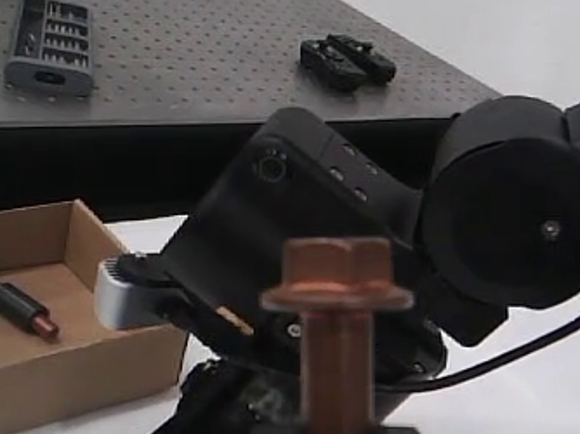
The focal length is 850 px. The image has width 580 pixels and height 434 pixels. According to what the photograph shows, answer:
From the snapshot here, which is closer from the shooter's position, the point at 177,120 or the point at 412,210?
the point at 412,210

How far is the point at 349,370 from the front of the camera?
0.352ft

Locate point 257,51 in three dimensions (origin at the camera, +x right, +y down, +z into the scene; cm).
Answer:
(-3.4, -17.7, 92.8)

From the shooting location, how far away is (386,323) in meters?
0.290

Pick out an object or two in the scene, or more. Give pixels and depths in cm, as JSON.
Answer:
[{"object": "bolt", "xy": [336, 332], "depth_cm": 10.7}]

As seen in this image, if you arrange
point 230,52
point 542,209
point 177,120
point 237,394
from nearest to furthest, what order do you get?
1. point 542,209
2. point 237,394
3. point 177,120
4. point 230,52

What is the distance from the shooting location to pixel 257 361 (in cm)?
29.3

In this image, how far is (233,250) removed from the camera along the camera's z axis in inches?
11.05

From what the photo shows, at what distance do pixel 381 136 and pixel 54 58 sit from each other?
32.6cm

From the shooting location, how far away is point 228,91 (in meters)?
0.806

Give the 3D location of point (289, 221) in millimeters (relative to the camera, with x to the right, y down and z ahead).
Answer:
(0, 1, 275)

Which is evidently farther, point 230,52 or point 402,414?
point 230,52

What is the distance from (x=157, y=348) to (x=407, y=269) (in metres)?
0.226

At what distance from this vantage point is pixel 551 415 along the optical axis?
22.66 inches

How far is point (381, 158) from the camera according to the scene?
880mm

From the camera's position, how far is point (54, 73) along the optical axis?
2.281ft

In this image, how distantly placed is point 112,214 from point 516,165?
0.484 meters
